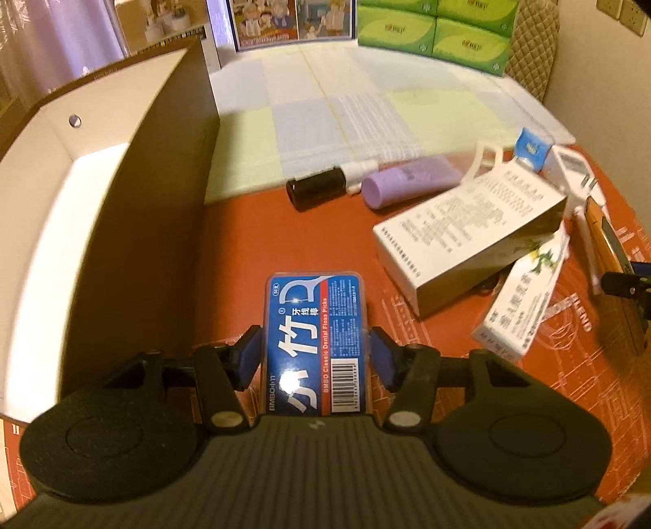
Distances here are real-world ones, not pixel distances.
Measure how far the point at (97, 344) and the point at (106, 75) are from each other.
32.1 centimeters
Does the point at (355, 159) lie farther from the camera than the point at (143, 369)?
Yes
Along the viewing direction, how far away is the point at (421, 216)?
19.3 centimeters
So how far away from us is the point at (106, 75) in this picture?
23.6 centimeters
How far does the camera sit from the point at (97, 344)?
9.3 centimeters
